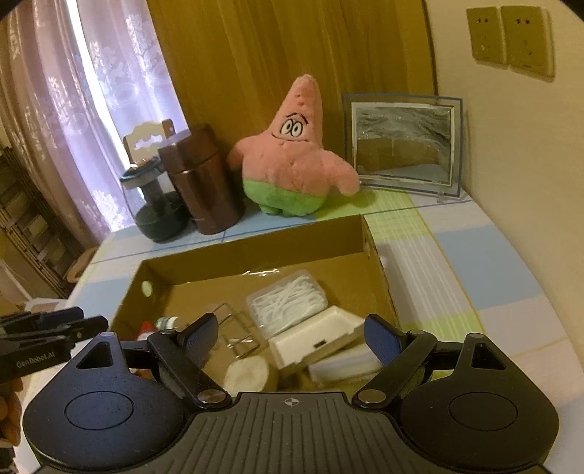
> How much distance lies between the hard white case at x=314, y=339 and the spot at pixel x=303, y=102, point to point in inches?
14.2 inches
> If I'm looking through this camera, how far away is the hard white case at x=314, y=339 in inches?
10.0 inches
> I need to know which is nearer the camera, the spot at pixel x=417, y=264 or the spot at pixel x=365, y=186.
The spot at pixel x=417, y=264
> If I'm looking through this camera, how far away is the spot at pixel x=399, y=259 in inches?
13.8 inches
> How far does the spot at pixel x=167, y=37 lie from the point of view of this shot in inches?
13.7 inches
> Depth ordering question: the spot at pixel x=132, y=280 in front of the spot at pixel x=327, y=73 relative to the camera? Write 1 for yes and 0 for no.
1
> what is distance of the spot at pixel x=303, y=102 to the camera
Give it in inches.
15.7 inches
